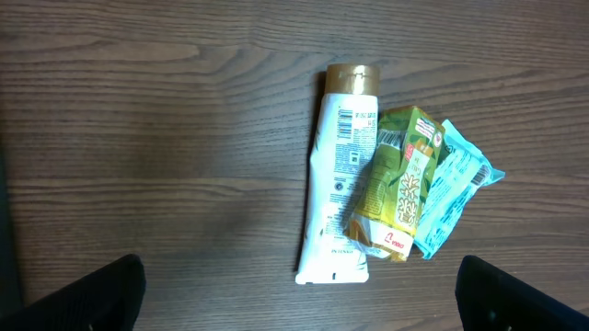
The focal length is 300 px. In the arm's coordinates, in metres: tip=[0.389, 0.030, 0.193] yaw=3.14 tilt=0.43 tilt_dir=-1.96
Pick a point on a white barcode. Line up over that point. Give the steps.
White barcode: pixel (391, 138)
Going straight down, the gripper lands at: (259, 189)
Error right in the picture ≈ 0.113 m
Error up in the picture ≈ 0.049 m
Picture right, in the arm's axes = (cos(yaw), sin(yaw)) = (cos(3.14), sin(3.14)) = (-1.000, 0.002)
Picture up, in the arm's axes = (-sin(yaw), cos(yaw)) = (-0.002, -1.000)
Move = error right × picture right + error up × picture up = 0.113 × (-1.000, 0.002) + 0.049 × (-0.002, -1.000) = (-0.113, -0.049) m
Target = tip + move = (0.389, 0.030) + (-0.113, -0.049) = (0.276, -0.019) m
Distance to move = √((-0.113)² + (-0.049)²) = 0.123 m
Lined up already (within 0.02 m)? 0.123 ≥ 0.02, so no
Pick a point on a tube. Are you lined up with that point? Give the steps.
Tube: pixel (332, 263)
Going straight down, the gripper lands at: (259, 189)
Error right in the picture ≈ 0.069 m
Error up in the picture ≈ -0.070 m
Picture right, in the arm's axes = (cos(yaw), sin(yaw)) = (cos(3.14), sin(3.14)) = (-1.000, 0.002)
Picture up, in the arm's axes = (-sin(yaw), cos(yaw)) = (-0.002, -1.000)
Move = error right × picture right + error up × picture up = 0.069 × (-1.000, 0.002) + (-0.070) × (-0.002, -1.000) = (-0.069, 0.070) m
Target = tip + move = (0.389, 0.030) + (-0.069, 0.070) = (0.320, 0.100) m
Distance to move = √((-0.069)² + 0.070²) = 0.098 m
Lined up (within 0.02 m)? 0.098 ≥ 0.02, so no
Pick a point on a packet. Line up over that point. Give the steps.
Packet: pixel (387, 211)
Going straight down, the gripper lands at: (259, 189)
Error right in the picture ≈ 0.101 m
Error up in the picture ≈ -0.012 m
Picture right, in the arm's axes = (cos(yaw), sin(yaw)) = (cos(3.14), sin(3.14)) = (-1.000, 0.002)
Picture up, in the arm's axes = (-sin(yaw), cos(yaw)) = (-0.002, -1.000)
Move = error right × picture right + error up × picture up = 0.101 × (-1.000, 0.002) + (-0.012) × (-0.002, -1.000) = (-0.101, 0.012) m
Target = tip + move = (0.389, 0.030) + (-0.101, 0.012) = (0.288, 0.042) m
Distance to move = √((-0.101)² + 0.012²) = 0.102 m
Lined up already (within 0.02 m)? 0.102 ≥ 0.02, so no
